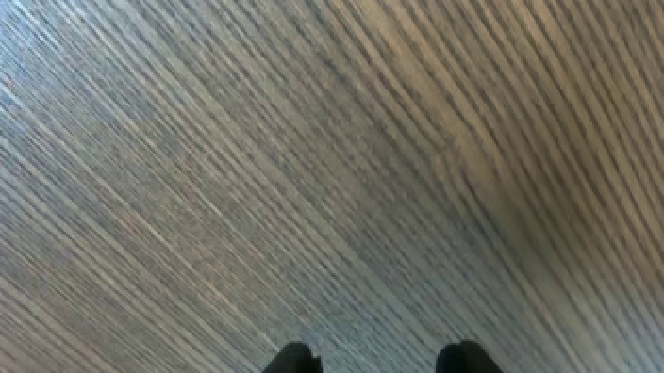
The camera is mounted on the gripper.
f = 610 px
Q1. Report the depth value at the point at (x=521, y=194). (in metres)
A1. 0.135 meters

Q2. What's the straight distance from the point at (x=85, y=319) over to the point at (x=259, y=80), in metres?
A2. 0.074 meters

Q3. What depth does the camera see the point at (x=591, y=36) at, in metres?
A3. 0.120 meters

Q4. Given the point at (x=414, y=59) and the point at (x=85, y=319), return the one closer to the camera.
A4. the point at (x=414, y=59)

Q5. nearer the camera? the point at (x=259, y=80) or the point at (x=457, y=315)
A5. the point at (x=259, y=80)

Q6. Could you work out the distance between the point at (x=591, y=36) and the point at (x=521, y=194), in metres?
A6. 0.038 meters

